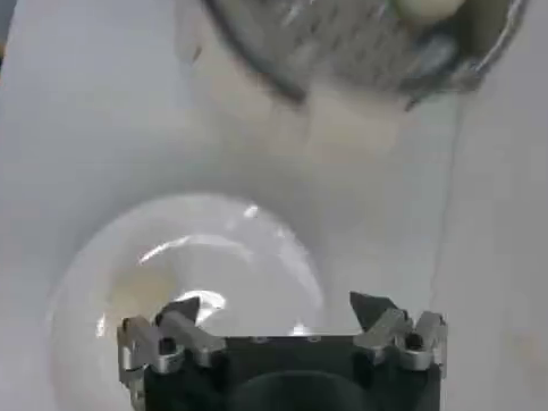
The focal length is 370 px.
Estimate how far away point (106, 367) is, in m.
0.394
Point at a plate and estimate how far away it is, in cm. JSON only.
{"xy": [93, 308], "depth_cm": 38.8}
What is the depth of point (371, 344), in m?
0.131
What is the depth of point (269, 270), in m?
0.449
